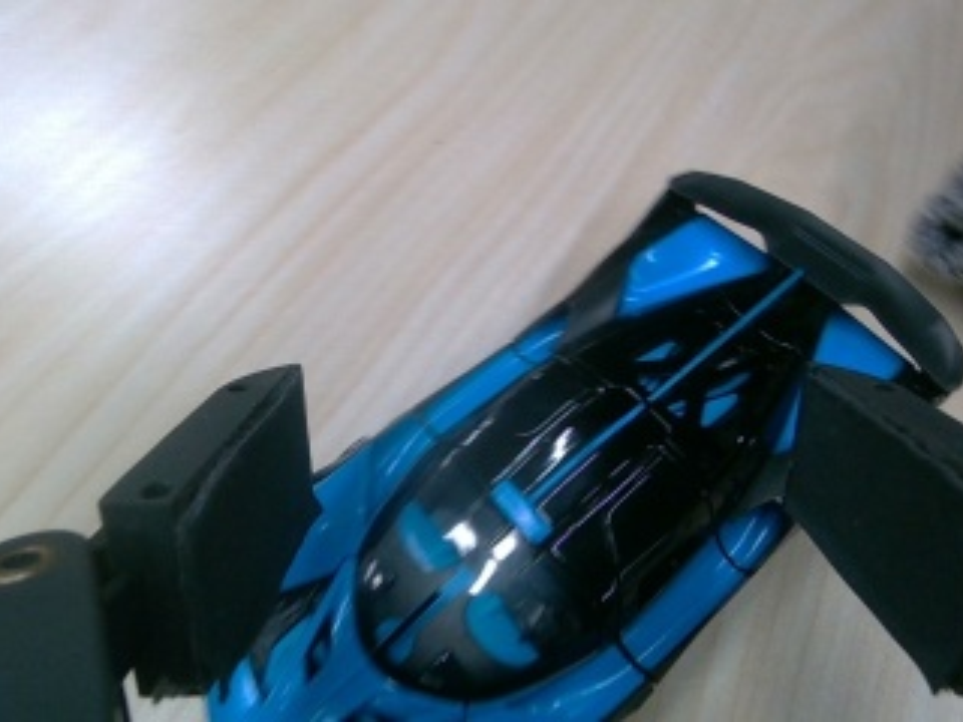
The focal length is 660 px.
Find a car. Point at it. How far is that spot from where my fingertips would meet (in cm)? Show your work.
Where the fingertips would meet: at (540, 404), depth ≈ 11.4 cm
Car: at (552, 518), depth ≈ 11.5 cm
Forward = object depth - fingertip depth = 11.5 - 11.4 = 0.1 cm
Right of the fingertips ≈ 0.2 cm
Down from the fingertips ≈ 2.0 cm
Total distance = sqrt(forward^2 + right^2 + down^2) = sqrt(0.1^2 + 0.2^2 + 2.0^2) = 2.0 cm
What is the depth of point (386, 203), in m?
0.183
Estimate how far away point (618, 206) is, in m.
0.181
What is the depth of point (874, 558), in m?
0.077
